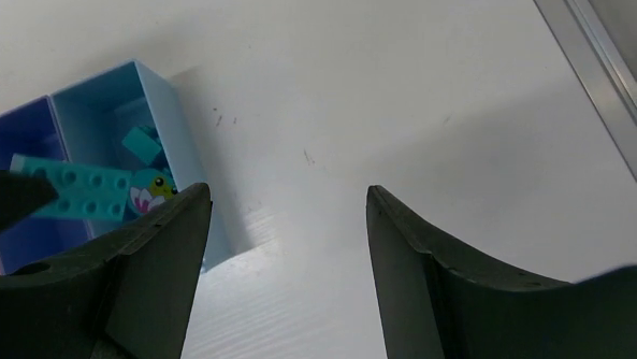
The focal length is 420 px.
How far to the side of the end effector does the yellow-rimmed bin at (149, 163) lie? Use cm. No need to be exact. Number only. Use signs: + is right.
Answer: No yellow-rimmed bin in view.
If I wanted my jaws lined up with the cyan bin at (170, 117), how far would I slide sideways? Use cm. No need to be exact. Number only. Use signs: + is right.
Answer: -10
